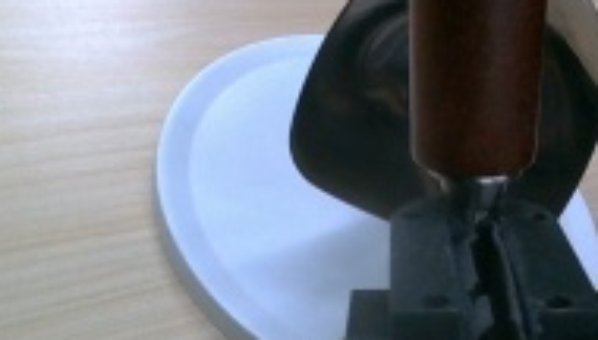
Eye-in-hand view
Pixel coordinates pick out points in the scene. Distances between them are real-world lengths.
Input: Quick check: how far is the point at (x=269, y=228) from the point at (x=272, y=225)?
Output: about 2 mm
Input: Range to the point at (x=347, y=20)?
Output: about 207 mm
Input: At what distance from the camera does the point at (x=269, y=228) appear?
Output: about 276 mm
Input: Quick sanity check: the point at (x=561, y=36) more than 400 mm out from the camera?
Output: no
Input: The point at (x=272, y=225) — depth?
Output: about 277 mm
